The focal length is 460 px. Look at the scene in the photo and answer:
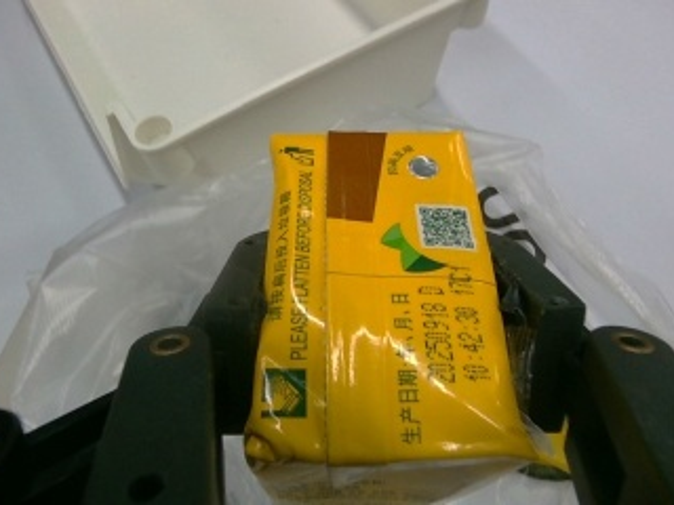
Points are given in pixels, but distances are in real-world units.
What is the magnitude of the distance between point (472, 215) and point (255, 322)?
45 mm

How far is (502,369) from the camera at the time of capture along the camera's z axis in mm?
73

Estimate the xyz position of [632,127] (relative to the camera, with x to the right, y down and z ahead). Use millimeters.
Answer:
(180, -76, 272)

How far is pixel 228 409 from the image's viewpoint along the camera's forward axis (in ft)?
0.252

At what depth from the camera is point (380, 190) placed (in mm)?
89

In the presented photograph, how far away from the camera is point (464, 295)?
79mm

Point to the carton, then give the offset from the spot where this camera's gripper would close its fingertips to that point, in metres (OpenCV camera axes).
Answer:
(382,316), offset (-0.004, 0.004, -0.035)

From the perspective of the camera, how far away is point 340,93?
0.227m

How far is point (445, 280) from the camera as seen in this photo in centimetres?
8.0

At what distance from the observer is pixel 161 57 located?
31.9 centimetres

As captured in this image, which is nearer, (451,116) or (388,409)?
(388,409)

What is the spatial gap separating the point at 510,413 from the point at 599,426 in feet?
0.041

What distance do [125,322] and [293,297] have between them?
0.129 m

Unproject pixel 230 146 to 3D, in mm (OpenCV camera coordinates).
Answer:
(-49, -49, 212)

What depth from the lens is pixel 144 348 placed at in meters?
0.068

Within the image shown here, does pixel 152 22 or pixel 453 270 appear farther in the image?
pixel 152 22

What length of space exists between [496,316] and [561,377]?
0.015 metres

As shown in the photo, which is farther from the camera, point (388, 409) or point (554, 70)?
point (554, 70)
